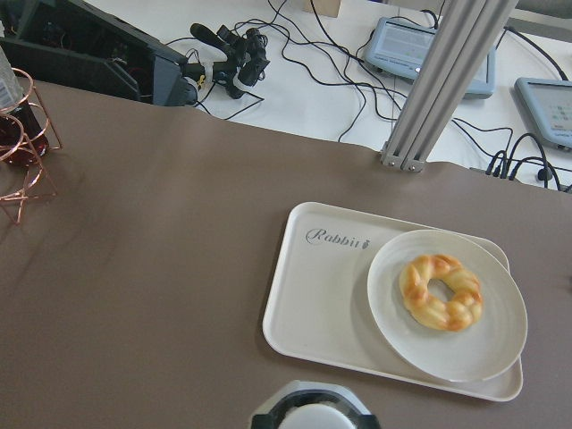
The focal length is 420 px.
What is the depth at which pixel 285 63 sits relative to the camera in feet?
3.156

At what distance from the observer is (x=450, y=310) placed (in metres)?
0.493

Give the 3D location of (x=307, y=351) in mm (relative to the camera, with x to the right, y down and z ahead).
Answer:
(23, 154, 476)

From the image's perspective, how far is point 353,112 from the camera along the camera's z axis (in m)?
0.891

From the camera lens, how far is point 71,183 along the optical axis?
575mm

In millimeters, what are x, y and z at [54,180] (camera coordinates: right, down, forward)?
(-321, -50, 575)

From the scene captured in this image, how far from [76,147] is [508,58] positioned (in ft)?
3.394

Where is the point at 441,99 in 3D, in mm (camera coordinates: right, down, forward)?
(203, -153, 543)

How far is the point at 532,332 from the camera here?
0.523 meters

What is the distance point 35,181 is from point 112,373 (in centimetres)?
29.5

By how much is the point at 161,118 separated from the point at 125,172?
0.390 feet

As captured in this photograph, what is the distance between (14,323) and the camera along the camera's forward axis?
46.0 centimetres

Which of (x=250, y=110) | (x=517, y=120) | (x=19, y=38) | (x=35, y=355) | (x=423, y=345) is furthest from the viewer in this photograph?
(x=517, y=120)

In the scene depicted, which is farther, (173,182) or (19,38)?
(19,38)

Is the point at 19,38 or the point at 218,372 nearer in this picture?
the point at 218,372

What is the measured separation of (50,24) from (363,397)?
766 mm

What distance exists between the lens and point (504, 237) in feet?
1.976

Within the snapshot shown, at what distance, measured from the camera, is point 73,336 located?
459mm

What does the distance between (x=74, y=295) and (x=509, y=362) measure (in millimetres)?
507

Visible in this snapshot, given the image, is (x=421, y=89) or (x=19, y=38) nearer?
(x=421, y=89)

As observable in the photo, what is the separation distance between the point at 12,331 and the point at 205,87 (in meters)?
0.592

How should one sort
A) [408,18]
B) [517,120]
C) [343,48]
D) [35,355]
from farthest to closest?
[408,18]
[343,48]
[517,120]
[35,355]

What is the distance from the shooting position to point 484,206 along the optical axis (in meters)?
0.631
